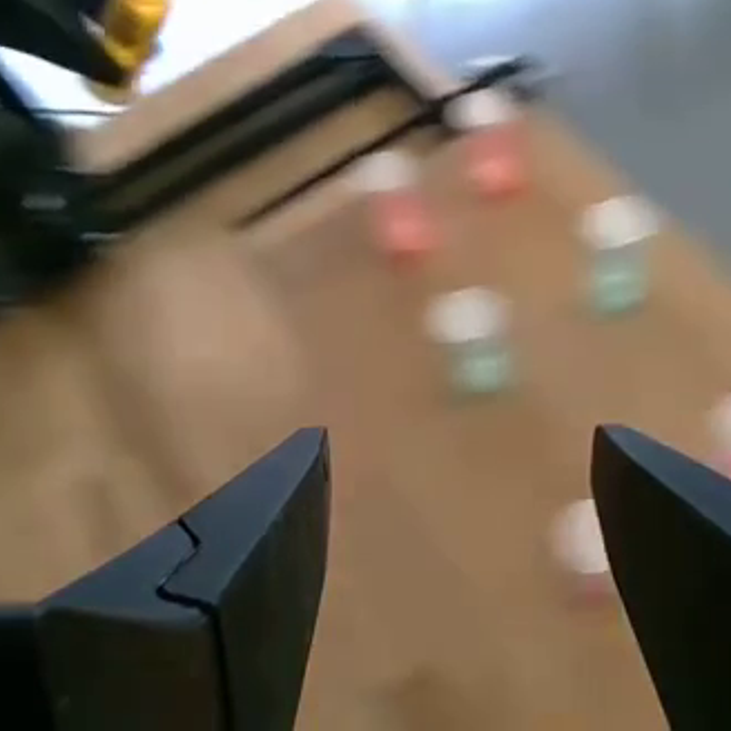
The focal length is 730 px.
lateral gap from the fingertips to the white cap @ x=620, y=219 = right: 8 centimetres
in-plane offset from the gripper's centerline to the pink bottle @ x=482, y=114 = right: 3 centimetres and up: 3 centimetres
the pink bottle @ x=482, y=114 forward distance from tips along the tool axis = 29 centimetres
